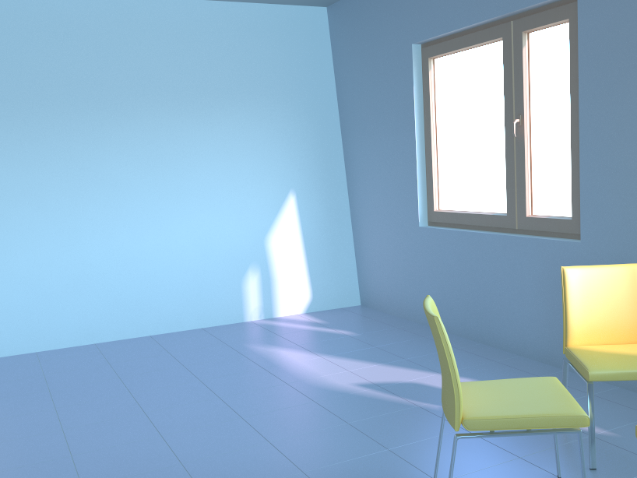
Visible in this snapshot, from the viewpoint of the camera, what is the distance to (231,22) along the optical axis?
17.9ft

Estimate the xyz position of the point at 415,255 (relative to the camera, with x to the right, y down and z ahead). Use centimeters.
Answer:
(70, 12, 497)

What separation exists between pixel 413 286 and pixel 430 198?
0.67m

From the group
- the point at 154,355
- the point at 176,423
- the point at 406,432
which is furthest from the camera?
the point at 154,355

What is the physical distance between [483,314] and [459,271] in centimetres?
34

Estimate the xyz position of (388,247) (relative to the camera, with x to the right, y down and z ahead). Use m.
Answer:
(0.54, 0.07, 5.30)

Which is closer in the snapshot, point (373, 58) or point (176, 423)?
point (176, 423)

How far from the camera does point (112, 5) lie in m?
5.06

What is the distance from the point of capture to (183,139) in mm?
5224

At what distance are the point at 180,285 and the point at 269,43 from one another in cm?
206

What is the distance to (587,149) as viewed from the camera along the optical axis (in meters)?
3.47

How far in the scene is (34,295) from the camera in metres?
4.79

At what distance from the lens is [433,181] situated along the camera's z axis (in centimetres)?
478

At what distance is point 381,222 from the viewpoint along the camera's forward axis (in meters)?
5.36

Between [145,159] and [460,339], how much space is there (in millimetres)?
2598

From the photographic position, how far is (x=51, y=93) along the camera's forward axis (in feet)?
15.9

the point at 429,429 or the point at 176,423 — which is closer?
the point at 429,429

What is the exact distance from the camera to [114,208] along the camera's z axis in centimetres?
498

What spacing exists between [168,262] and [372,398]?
2249 mm

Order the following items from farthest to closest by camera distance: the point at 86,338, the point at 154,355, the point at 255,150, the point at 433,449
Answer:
the point at 255,150
the point at 86,338
the point at 154,355
the point at 433,449

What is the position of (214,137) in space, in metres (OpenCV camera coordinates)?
(-0.80, -0.78, 5.33)

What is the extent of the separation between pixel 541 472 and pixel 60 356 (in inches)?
131

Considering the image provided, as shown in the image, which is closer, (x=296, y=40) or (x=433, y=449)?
(x=433, y=449)
